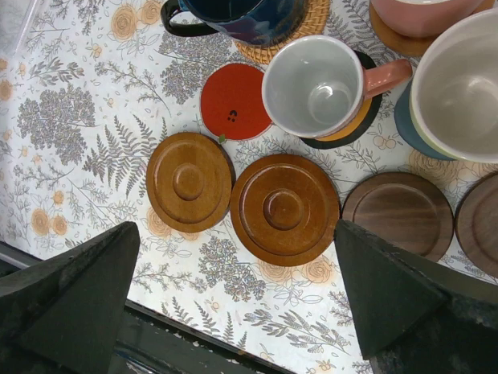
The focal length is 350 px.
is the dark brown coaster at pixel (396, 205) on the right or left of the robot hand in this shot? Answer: right
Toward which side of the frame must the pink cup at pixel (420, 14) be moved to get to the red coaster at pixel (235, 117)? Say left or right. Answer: left
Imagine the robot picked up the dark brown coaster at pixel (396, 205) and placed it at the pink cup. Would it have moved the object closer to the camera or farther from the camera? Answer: closer
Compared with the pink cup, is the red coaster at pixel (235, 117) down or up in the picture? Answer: down
